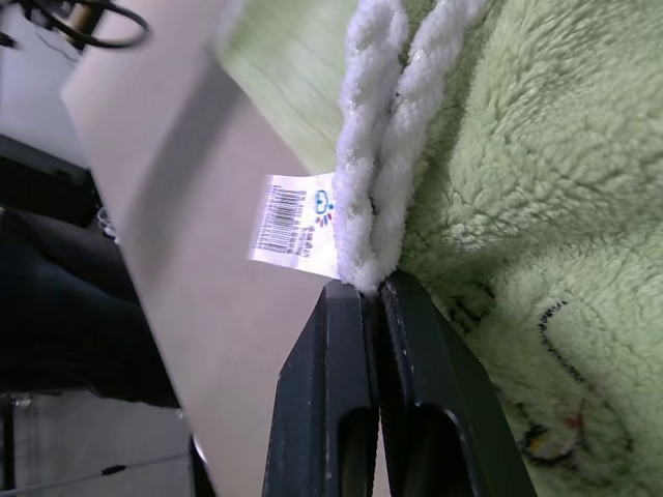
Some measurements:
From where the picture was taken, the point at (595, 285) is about 80 mm away.
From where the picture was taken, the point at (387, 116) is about 85 mm away.
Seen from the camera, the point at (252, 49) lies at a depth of 238 mm.
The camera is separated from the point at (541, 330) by 86 mm.
